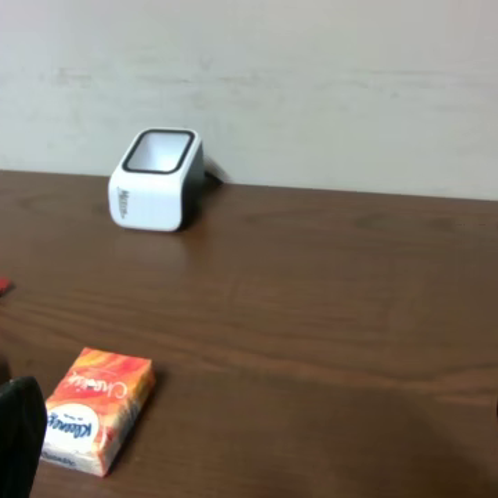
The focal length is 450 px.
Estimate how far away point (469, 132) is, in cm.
54.0
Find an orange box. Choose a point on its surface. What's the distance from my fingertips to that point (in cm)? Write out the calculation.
Where the fingertips would meet: pixel (263, 412), depth ≈ 9.5 cm
Orange box: pixel (97, 399), depth ≈ 27.3 cm
Ahead = object depth - fingertip depth = 27.3 - 9.5 = 17.8 cm
Right of the fingertips ≈ -10.2 cm
Down from the fingertips ≈ 5.8 cm
Total distance = √(ahead² + right² + down²) = √(17.8² + (-10.2)² + 5.8²) = 21.3 cm
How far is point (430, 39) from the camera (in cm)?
50.2
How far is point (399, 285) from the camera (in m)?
0.42
